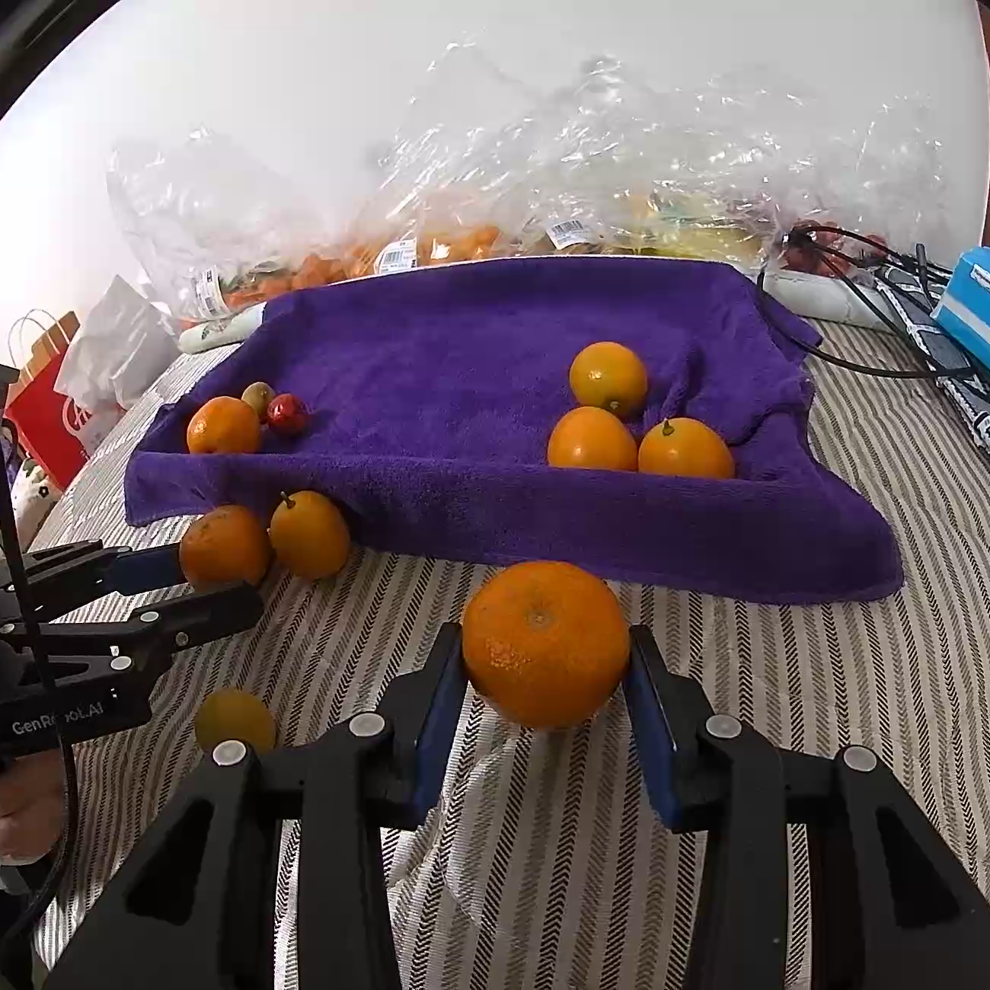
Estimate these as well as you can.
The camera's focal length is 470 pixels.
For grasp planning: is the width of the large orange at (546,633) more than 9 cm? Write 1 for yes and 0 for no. 0
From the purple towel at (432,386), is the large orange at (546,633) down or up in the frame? down
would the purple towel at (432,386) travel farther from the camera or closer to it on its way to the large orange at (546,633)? closer
